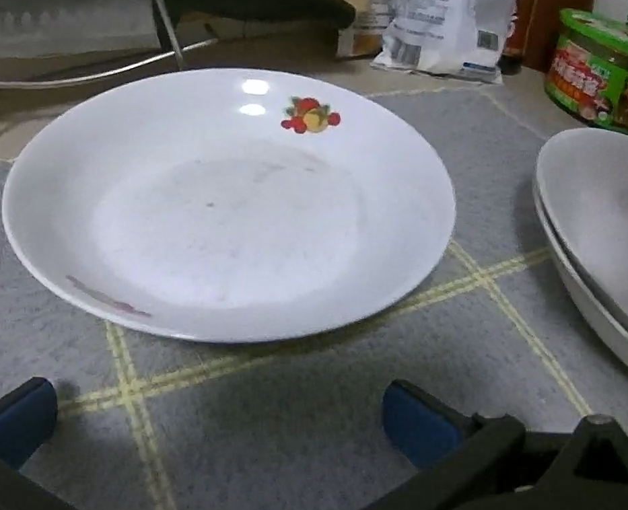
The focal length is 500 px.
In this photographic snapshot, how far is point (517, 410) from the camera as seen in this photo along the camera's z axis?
0.524ft

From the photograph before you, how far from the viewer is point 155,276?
0.18 m

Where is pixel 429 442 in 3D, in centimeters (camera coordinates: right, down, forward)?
(3.1, 4.7, 11.9)

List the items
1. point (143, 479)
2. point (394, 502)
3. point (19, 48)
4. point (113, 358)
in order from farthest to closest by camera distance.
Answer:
point (19, 48), point (113, 358), point (143, 479), point (394, 502)

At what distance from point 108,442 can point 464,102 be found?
1.033ft

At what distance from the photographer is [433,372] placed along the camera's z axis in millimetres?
168

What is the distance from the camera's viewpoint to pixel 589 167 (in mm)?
249

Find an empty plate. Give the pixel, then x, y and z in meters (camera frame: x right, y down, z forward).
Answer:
(226,208), at (-0.038, -0.020, 0.214)

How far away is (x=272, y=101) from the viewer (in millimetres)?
256

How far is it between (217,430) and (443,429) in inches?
2.67

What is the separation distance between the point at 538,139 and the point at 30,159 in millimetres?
306

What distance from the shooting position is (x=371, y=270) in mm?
183

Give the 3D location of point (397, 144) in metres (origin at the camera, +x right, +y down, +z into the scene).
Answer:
(0.040, -0.051, 0.227)

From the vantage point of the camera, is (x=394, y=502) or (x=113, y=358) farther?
(x=113, y=358)

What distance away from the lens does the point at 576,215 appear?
24.2cm

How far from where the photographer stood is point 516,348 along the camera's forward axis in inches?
7.11

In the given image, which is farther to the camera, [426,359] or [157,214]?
[157,214]

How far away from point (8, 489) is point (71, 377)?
93 mm
